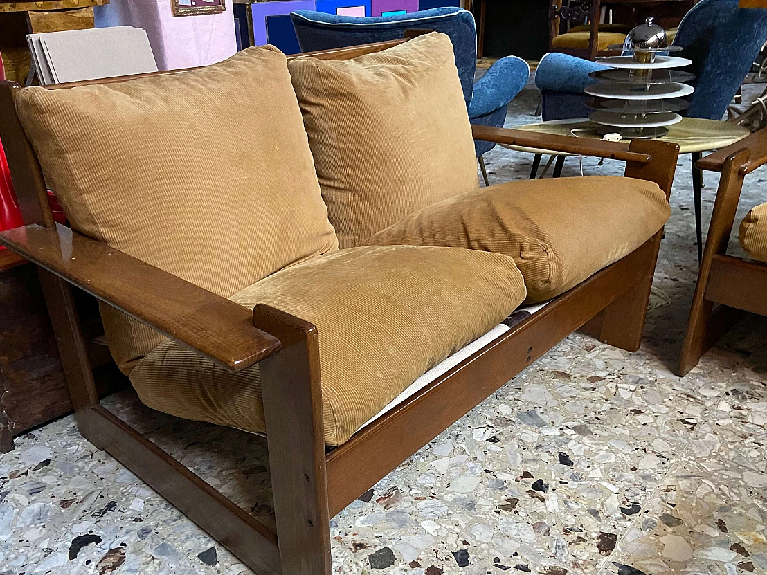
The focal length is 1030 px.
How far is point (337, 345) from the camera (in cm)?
196.5
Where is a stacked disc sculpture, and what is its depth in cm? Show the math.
Location: (639, 86)
Opposite edges: (617, 133), (665, 31)
Span in the image = √((665 - 617)² + (133 - 31)²) = 113 px
True span ≈ 37.7 cm
Distance = focal length × true span / span in the image = 1030 × 37.7 / 113 = 343.6 cm
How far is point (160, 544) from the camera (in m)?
2.24
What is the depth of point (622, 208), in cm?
259.0
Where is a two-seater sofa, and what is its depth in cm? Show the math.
Location: (314, 266)
Opposite edges: (1, 240), (649, 282)
Span in the image = √((649 - 1)² + (282 - 240)²) = 649 px
True span ≈ 140.0 cm
Distance = focal length × true span / span in the image = 1030 × 140.0 / 649 = 222.2 cm
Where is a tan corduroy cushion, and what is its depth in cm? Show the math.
Location: (354, 332)
Opposite edges: (144, 401), (519, 274)
Span in the image = √((519 - 144)² + (401 - 274)²) = 396 px
True span ≈ 80.4 cm
Distance = focal length × true span / span in the image = 1030 × 80.4 / 396 = 209.1 cm
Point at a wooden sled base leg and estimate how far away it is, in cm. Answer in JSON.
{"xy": [299, 464], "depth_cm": 185.4}
